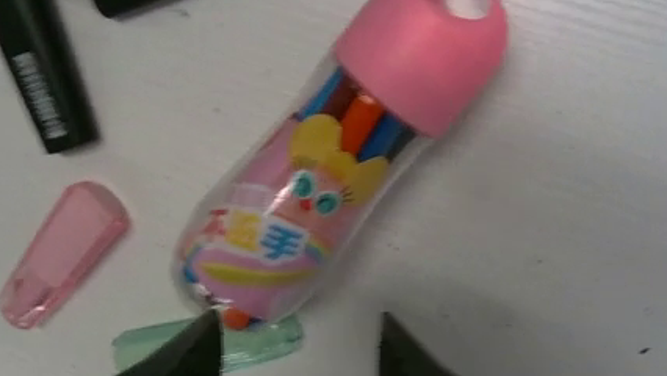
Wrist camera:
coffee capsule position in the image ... not in frame
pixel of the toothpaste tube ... no toothpaste tube in this image
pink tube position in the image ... 324,187
